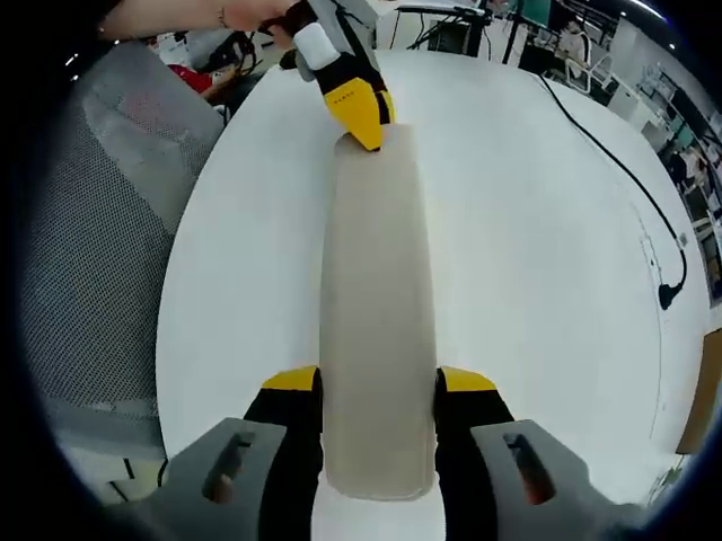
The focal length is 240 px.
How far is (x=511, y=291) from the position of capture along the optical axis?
0.500 ft

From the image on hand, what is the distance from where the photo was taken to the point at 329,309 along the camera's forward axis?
0.375 feet

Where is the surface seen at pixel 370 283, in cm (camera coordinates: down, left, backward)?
(0.9, 0.1, -11.5)

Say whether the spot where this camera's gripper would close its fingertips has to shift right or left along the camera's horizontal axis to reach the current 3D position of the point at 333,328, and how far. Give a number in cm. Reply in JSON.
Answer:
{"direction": "left", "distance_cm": 3.0}

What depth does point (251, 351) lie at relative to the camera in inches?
5.66

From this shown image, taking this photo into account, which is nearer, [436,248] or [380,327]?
[380,327]

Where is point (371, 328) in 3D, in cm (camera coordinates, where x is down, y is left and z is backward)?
(3.0, 0.1, -10.7)

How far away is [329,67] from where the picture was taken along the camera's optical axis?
0.109 m

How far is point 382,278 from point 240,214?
153 millimetres

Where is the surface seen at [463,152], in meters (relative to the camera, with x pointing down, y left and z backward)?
(-0.109, -0.088, -0.205)

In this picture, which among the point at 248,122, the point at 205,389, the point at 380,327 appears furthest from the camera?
the point at 248,122

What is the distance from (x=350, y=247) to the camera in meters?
0.122

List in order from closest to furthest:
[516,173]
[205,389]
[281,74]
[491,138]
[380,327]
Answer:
1. [380,327]
2. [205,389]
3. [516,173]
4. [491,138]
5. [281,74]

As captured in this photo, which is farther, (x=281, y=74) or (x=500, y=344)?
(x=281, y=74)

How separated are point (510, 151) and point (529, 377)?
0.722ft

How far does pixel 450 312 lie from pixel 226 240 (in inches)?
7.44

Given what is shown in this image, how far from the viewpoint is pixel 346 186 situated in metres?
0.135

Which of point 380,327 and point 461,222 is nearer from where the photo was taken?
point 380,327

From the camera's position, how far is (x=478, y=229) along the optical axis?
0.564 ft

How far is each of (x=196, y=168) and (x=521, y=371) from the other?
1.311ft

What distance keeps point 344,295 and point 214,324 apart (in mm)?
120

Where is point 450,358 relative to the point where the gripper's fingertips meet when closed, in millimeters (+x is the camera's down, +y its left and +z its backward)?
(5, -38, -10)

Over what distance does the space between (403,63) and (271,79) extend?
9.43 inches

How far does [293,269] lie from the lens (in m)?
0.165

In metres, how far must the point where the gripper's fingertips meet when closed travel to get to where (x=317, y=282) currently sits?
0.073

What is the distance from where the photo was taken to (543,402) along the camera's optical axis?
11.9 centimetres

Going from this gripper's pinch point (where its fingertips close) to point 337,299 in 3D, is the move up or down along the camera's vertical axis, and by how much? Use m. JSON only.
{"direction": "up", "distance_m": 0.038}
